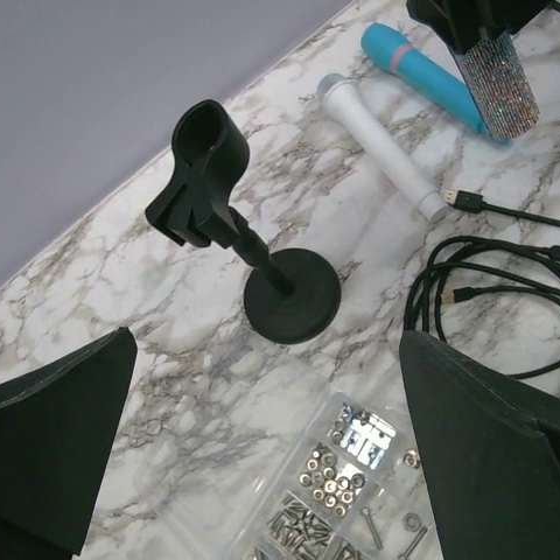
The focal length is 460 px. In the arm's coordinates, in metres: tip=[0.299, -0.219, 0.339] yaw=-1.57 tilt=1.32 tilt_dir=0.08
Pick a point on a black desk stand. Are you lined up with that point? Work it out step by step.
Black desk stand: at (293, 288)
Going straight down, the gripper lands at: (380, 444)
Offset right in the image ≈ -0.078 m
Offset up in the image ≈ 0.161 m
Image right, in the arm's axes = (cos(yaw), sin(yaw)) = (cos(-1.57), sin(-1.57)) = (0.001, -1.000)
Image up, in the arm's axes = (-sin(yaw), cos(yaw)) = (1.000, 0.001)
Move = offset right × image right + offset up × image up = -0.078 × (0.001, -1.000) + 0.161 × (1.000, 0.001) = (0.161, 0.078) m
New position = tip + move = (0.299, -0.219) + (0.161, 0.078) = (0.460, -0.141) m
Distance to move = √(0.161² + 0.078²) = 0.179 m
Lined up (within 0.02 m)? 0.179 ≥ 0.02, so no
